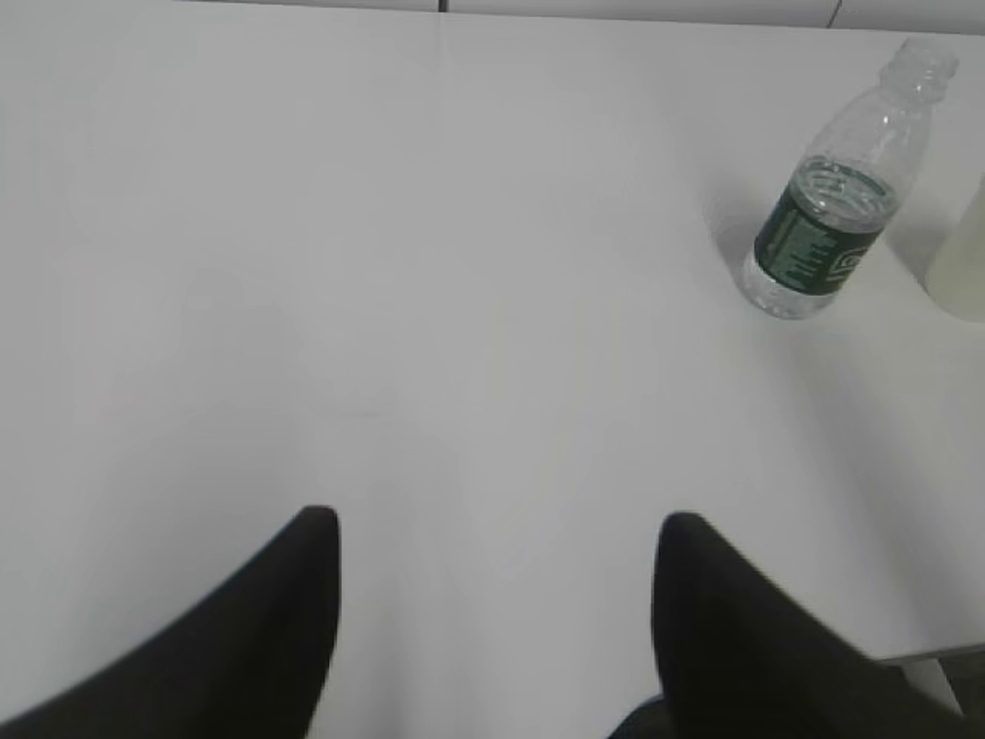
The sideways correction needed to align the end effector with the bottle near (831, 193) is 18 centimetres to the right.
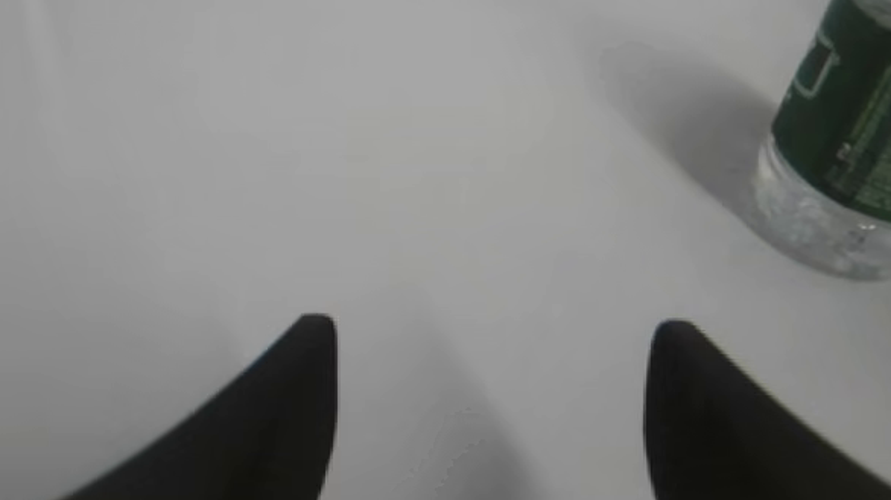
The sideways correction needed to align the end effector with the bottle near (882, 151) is 10 centimetres to the right.
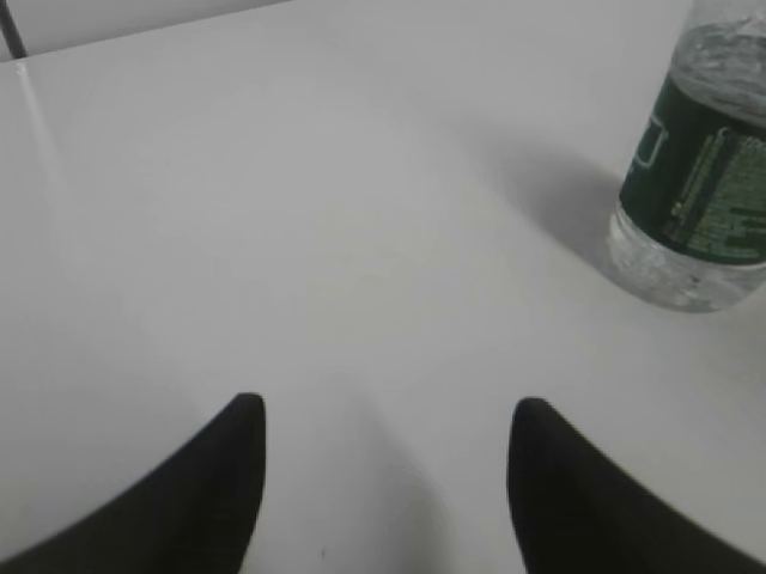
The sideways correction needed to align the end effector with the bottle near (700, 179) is 10 centimetres to the right.
